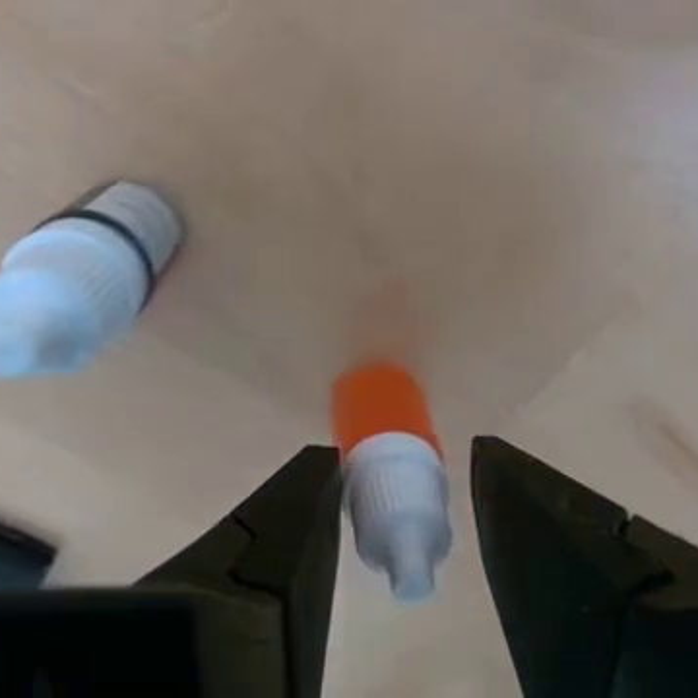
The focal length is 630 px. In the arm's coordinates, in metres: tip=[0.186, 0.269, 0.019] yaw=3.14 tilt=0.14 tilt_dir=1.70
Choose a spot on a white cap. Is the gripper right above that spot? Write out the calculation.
White cap: at (396, 481)
Spot straight below the gripper: (407, 458)
Offset right in the picture ≈ -0.003 m
Offset up in the picture ≈ 0.006 m (measured in the arm's xy plane; from this camera angle, the point appears below the landing spot)
Picture right, in the arm's axes = (cos(yaw), sin(yaw)) = (cos(3.14), sin(3.14)) = (-1.000, 0.002)
Picture up, in the arm's axes = (-sin(yaw), cos(yaw)) = (-0.002, -1.000)
Move = offset right * picture right + offset up * picture up = -0.003 * (-1.000, 0.002) + 0.006 * (-0.002, -1.000) = (0.003, -0.006) m
Target = tip + move = (0.186, 0.269) + (0.003, -0.006) = (0.189, 0.263) m
Distance to move = sqrt(0.003^2 + (-0.006)^2) = 0.007 m
Lined up (within 0.02 m)? 0.007 < 0.02, so yes
